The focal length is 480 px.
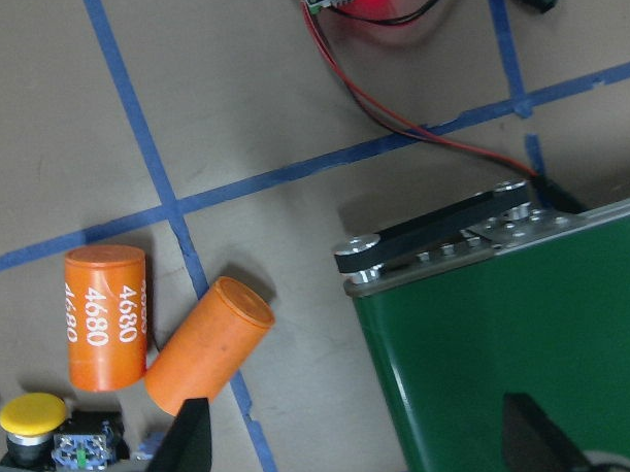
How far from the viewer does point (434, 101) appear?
0.31 m

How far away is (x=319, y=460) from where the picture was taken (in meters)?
0.35

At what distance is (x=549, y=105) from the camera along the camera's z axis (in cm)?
31.2

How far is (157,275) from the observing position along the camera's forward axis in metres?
0.32

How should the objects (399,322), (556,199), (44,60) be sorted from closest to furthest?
(399,322)
(44,60)
(556,199)

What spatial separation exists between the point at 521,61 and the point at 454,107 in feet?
0.17

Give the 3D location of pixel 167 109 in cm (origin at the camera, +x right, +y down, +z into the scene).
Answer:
(-9.3, -8.0, 30.2)

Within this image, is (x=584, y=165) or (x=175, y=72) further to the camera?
(x=584, y=165)

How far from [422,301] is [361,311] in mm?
33

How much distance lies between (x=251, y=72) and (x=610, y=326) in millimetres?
256

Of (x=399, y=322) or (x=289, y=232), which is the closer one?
(x=399, y=322)

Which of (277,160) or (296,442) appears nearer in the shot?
(277,160)

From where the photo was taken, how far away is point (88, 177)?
12.11 inches

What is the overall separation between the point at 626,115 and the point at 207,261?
0.29m

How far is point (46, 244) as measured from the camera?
0.31 meters

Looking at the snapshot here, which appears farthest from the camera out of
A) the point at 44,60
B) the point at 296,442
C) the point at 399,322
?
the point at 296,442

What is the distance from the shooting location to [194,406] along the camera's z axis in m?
0.14

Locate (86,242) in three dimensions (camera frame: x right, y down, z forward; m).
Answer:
(-0.151, 0.004, 0.315)

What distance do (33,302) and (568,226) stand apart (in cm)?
33.6

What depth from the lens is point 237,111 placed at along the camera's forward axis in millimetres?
304

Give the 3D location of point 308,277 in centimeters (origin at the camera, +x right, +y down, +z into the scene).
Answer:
(-0.4, 2.8, 32.5)

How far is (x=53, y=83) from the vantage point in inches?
11.66

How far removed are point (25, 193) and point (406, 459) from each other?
0.29 metres
